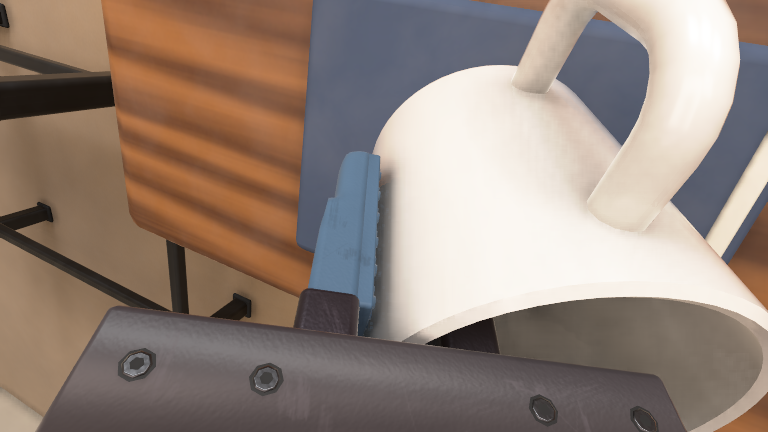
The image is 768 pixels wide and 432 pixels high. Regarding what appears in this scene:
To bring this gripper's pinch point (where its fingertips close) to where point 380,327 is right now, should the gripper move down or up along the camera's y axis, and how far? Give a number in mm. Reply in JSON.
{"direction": "down", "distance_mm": 26}

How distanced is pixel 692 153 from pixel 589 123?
0.052 metres

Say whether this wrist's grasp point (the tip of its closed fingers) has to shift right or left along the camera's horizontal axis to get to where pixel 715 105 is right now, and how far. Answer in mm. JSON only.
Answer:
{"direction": "right", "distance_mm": 46}

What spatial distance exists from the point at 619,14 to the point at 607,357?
10.2cm

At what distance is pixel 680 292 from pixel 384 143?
93 millimetres

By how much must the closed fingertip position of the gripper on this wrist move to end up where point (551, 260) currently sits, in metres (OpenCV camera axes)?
(0.027, 0.011, -0.064)

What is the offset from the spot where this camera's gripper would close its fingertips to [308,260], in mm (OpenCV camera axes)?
(-67, 43, 227)

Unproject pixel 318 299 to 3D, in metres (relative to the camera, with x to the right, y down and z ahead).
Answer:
(-0.012, 0.016, 0.076)

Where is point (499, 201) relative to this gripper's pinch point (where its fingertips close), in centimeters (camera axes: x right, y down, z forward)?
(2.3, 0.1, -5.0)

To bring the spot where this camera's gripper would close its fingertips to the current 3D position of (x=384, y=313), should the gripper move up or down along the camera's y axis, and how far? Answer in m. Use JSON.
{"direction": "down", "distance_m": 0.024}

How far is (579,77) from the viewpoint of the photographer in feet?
0.663

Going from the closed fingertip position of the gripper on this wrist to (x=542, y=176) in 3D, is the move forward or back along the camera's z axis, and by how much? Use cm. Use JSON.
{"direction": "back", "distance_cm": 4.7}

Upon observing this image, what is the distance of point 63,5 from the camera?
3.270 ft

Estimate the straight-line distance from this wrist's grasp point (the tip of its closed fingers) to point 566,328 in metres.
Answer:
0.078

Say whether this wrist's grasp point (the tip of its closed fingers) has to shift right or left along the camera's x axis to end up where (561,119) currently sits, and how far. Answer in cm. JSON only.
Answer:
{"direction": "right", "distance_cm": 4.5}

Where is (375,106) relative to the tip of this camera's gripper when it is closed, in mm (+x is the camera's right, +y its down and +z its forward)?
(-6, -64, 121)

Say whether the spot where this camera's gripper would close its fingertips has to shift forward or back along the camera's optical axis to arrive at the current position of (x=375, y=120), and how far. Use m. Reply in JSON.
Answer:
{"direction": "forward", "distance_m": 0.124}

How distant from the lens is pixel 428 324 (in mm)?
71

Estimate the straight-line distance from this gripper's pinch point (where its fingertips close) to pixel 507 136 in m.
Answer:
0.047

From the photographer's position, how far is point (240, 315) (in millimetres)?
1076
